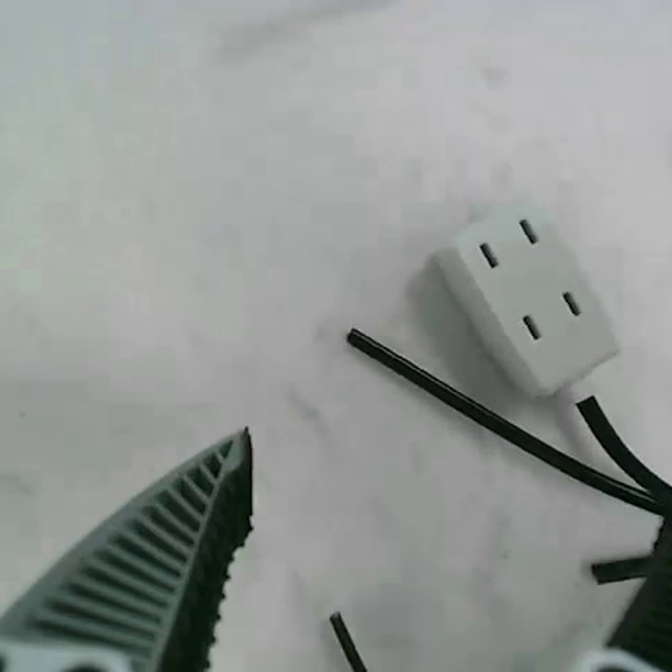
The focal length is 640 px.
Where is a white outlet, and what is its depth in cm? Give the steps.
Position in the image: (517, 280)
Edge pixels: (479, 221), (578, 379)
Span in the image = sqrt((578 - 479)**2 + (379 - 221)**2) = 186 px
Physical span ~ 4.7 cm
Depth = focal length * physical span / span in the image = 640 * 4.7 / 186 = 16.2 cm
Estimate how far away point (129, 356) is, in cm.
17.4
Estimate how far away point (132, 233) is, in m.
0.172
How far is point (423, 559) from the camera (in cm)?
17.5
